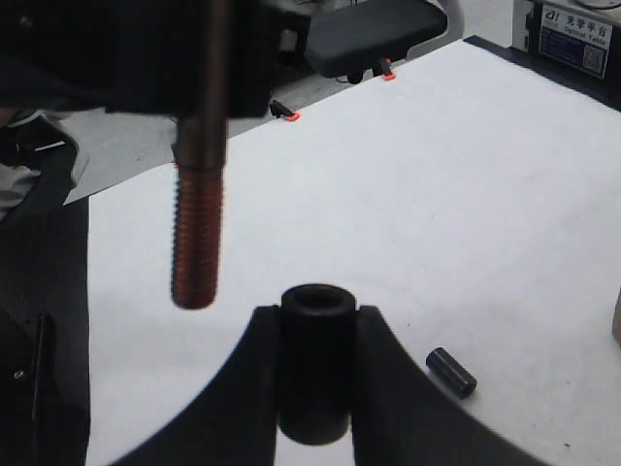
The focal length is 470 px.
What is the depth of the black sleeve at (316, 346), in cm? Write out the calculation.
Actual size ≈ 3.7 cm
Opposite edges: (312, 445), (319, 284)
Size in the image = √((319 − 312)² + (445 − 284)²) = 161 px
Distance = focal length × actual size / size in the image = 470 × 3.7 / 161 = 10.8 cm
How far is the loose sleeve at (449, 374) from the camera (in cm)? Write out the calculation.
Actual size ≈ 1.8 cm
Opposite edges: (442, 382), (460, 364)
Size in the image = √((460 − 442)² + (382 − 364)²) = 25 px
Distance = focal length × actual size / size in the image = 470 × 1.8 / 25 = 33.8 cm
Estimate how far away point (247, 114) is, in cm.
8.8
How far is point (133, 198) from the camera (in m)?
0.625
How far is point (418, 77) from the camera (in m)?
0.678
